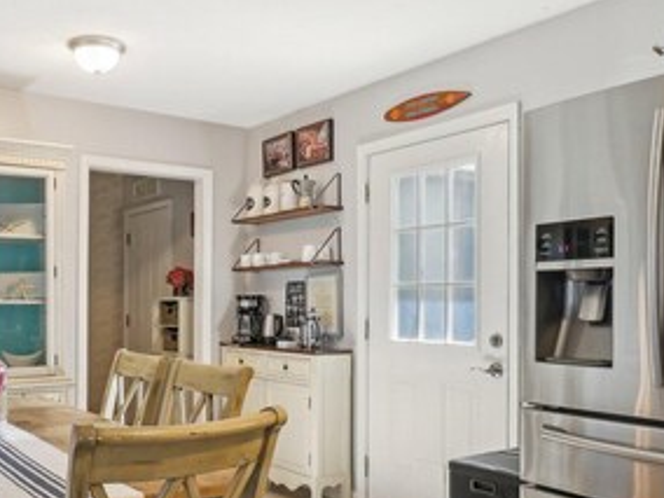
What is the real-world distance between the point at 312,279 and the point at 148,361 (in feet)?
7.60

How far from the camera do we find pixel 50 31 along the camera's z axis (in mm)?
3286

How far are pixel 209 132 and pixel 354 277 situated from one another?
1.52 m

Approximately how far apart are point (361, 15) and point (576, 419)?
6.50ft

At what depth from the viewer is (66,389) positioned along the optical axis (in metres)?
3.76

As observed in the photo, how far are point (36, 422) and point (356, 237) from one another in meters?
2.47

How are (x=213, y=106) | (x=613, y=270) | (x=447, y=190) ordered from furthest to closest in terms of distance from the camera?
(x=213, y=106) → (x=447, y=190) → (x=613, y=270)

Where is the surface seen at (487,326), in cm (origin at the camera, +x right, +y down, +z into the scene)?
(73, 39, 364)

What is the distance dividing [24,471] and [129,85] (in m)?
3.00

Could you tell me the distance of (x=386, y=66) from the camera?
13.4 feet

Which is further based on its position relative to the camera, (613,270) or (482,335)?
(482,335)

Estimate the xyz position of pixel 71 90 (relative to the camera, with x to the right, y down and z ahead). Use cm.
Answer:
(-156, -95, 417)

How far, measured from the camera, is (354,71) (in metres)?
4.12

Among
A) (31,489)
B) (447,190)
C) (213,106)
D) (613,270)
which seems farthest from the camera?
(213,106)

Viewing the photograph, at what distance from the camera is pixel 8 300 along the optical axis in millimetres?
3741

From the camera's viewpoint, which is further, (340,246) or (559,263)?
(340,246)

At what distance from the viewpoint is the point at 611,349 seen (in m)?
2.28

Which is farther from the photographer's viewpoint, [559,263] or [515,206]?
[515,206]

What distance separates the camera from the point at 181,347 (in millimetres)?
5257

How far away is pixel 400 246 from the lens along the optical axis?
4141 mm

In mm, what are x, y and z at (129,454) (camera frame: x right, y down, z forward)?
(-321, 327, 1077)

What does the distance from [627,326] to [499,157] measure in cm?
162

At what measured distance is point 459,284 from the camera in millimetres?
3802
